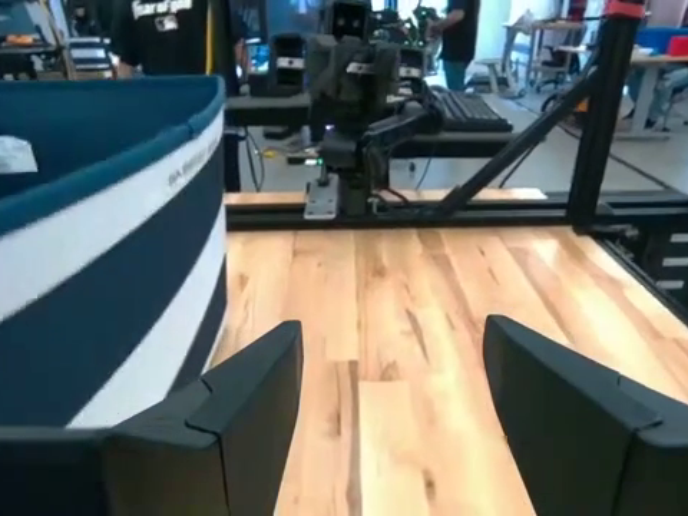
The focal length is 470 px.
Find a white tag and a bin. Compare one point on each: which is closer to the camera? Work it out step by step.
White tag: pixel (10, 155), depth ≈ 43.7 cm
Bin: pixel (58, 263), depth ≈ 16.9 cm
Comparison: 16.9 < 43.7
Closer: bin
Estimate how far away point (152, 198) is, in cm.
22.7
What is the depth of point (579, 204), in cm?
72.2
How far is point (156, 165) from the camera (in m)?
0.23
